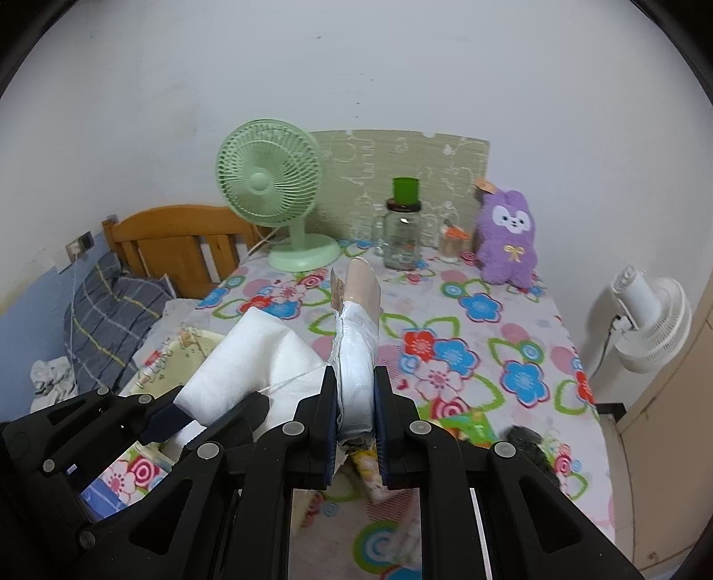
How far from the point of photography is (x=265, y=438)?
73 millimetres

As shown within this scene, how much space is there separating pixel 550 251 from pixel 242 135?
0.750 m

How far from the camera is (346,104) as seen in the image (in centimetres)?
50.4

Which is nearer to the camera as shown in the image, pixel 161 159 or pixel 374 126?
pixel 374 126

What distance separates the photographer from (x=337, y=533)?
0.626ft

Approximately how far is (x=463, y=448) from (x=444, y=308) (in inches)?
16.08

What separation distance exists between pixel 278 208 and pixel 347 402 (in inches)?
17.48

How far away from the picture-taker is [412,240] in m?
0.529

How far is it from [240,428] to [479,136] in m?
0.655

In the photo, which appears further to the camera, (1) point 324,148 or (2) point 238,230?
(2) point 238,230

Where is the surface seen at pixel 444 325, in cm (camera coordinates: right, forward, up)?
(14.5, 42.4, -3.1)

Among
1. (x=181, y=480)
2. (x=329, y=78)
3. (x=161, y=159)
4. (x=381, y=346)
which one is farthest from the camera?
(x=161, y=159)

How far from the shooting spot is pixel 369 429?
0.315 ft

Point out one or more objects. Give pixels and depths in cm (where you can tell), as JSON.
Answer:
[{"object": "purple plush rabbit", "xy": [510, 242], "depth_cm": 48.2}, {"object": "white fan", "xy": [646, 321]}, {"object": "green desk fan", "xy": [276, 187], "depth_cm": 43.3}, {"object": "small jar", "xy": [449, 242], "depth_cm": 56.2}, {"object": "floral tablecloth", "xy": [481, 339], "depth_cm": 39.2}]

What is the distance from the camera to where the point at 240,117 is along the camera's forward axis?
1.828 ft

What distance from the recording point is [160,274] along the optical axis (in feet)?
3.049

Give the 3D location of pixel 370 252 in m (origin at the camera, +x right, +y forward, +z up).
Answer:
(0.038, 0.637, 0.124)

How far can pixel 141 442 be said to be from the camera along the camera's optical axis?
8.1 cm
